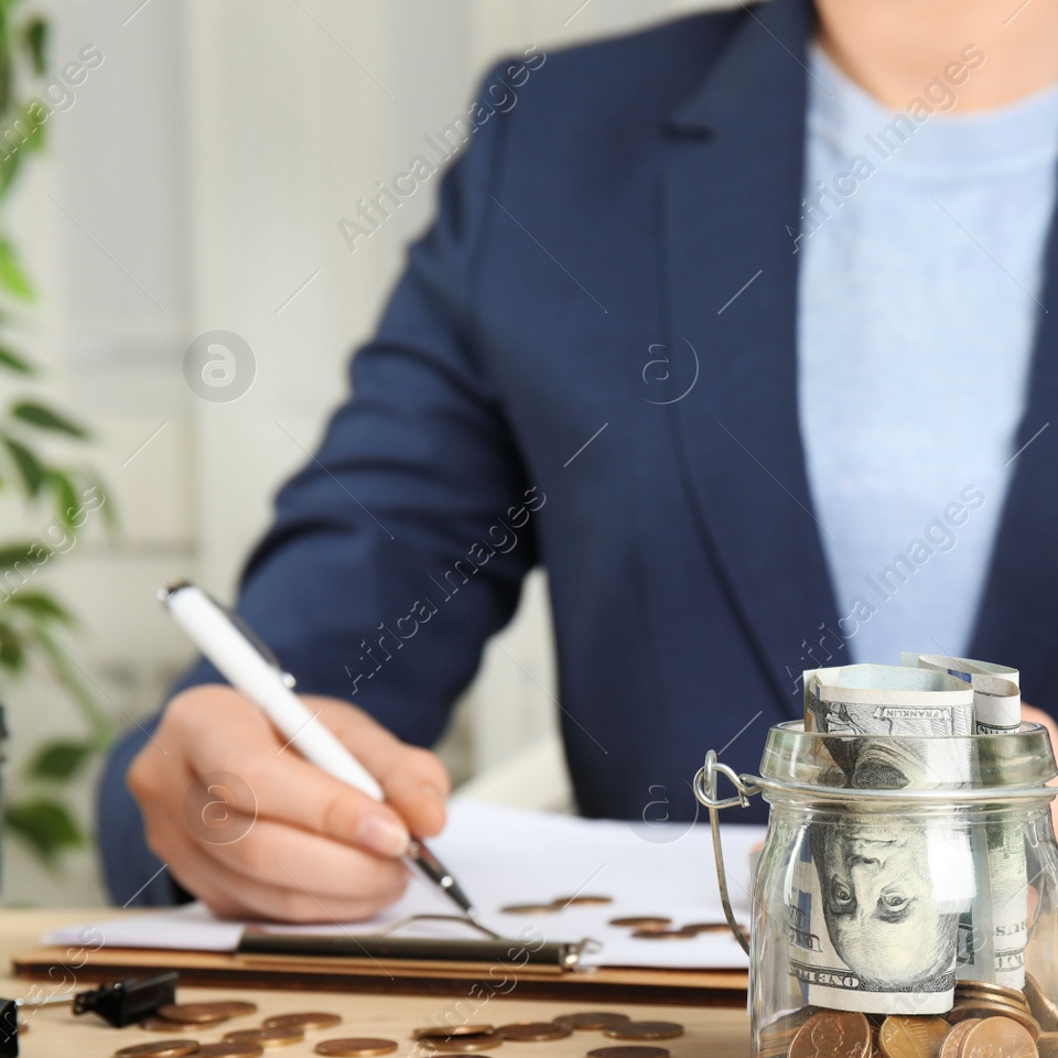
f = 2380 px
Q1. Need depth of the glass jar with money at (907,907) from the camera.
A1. 49.6 cm

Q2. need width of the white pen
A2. 1.0 cm

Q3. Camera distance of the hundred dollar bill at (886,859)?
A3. 50.2 cm

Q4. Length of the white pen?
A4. 13.1 cm

